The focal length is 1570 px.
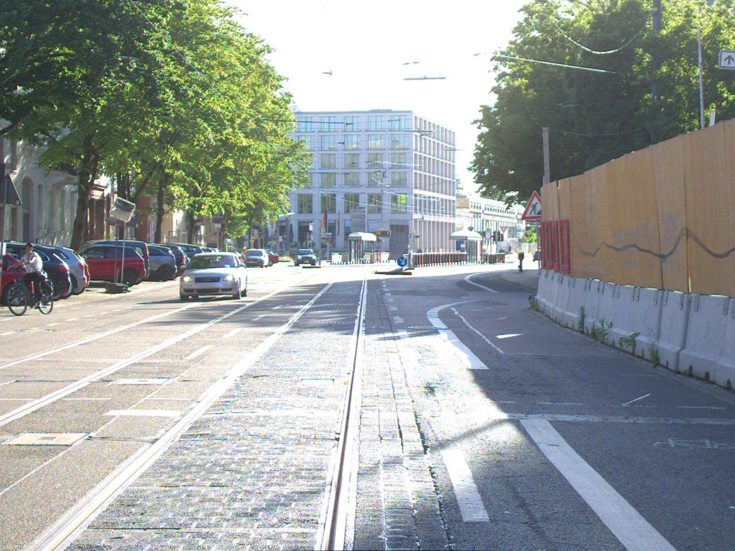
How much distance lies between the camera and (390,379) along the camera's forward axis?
57.8 ft

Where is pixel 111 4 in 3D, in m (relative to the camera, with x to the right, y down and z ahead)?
(-5.89, -6.20, 36.26)

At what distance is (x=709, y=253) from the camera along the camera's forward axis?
64.4 ft

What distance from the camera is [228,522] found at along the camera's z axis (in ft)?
27.9

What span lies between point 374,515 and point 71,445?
371 centimetres

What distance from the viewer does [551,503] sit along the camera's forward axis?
926 cm

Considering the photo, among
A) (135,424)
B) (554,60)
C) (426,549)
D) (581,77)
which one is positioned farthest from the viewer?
(554,60)

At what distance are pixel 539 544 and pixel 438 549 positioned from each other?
1.74ft

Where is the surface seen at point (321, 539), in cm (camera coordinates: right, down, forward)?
(-24, 135, 809)

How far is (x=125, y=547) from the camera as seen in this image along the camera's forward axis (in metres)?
7.79

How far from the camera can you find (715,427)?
537 inches

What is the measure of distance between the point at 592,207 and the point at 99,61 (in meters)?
12.2

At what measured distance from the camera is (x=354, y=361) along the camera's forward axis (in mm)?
20101

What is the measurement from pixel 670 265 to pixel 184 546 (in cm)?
1531

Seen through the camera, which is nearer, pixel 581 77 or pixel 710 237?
pixel 710 237

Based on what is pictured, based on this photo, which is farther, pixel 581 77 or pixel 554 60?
pixel 554 60

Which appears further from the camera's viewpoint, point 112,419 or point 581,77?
point 581,77

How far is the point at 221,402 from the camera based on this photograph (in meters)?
15.0

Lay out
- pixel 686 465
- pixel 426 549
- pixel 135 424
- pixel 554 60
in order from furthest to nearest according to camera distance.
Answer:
pixel 554 60, pixel 135 424, pixel 686 465, pixel 426 549

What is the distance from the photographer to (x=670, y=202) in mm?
21813

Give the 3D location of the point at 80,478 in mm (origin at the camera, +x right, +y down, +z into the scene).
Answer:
(-1871, 1310, 10269)

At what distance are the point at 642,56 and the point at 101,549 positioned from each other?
46.6 meters

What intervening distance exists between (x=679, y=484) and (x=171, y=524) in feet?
11.6
